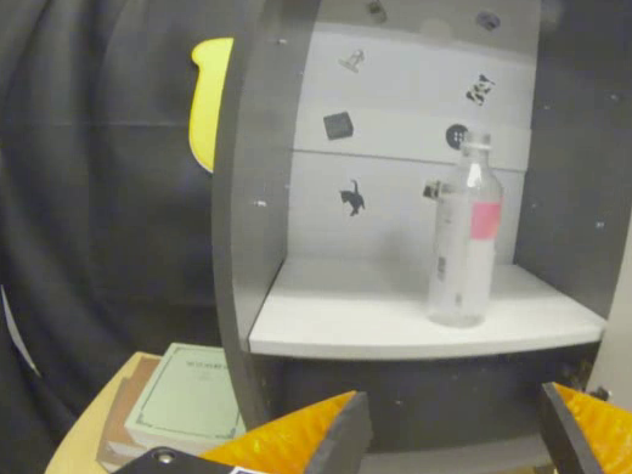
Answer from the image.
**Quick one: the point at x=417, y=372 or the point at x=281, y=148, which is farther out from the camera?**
point at x=417, y=372

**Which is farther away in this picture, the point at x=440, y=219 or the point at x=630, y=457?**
point at x=440, y=219

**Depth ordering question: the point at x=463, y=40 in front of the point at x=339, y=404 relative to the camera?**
No

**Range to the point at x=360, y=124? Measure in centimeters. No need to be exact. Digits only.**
56

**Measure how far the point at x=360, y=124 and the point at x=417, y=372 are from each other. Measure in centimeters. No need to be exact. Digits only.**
46

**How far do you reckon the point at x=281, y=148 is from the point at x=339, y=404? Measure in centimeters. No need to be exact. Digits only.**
38

